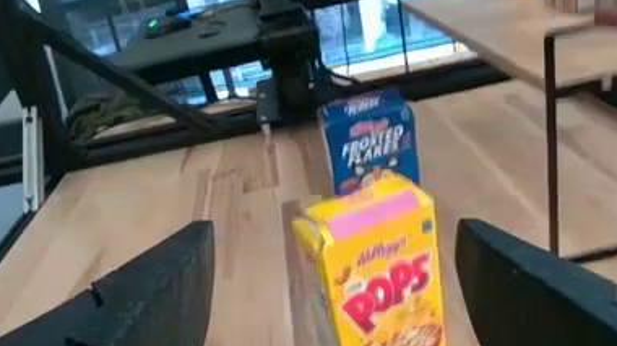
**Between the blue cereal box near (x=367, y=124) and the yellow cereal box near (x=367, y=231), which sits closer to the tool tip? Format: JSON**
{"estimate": "yellow cereal box"}

